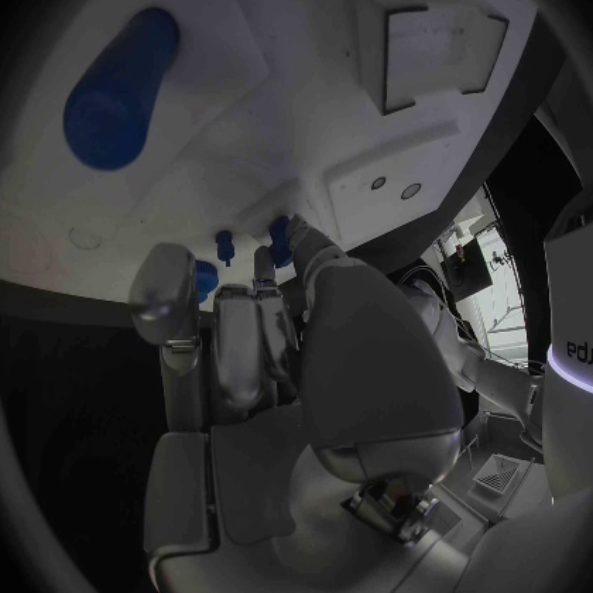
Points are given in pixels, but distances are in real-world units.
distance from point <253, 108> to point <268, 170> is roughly 0.037 m
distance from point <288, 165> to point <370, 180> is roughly 0.064 m
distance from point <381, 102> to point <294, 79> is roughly 0.038 m
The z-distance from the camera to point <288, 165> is 0.104 m.
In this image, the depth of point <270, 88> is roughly 0.061 m.
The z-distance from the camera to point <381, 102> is 0.058 m.
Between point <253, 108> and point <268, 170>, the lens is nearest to point <253, 108>.
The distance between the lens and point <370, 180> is 0.124 m.
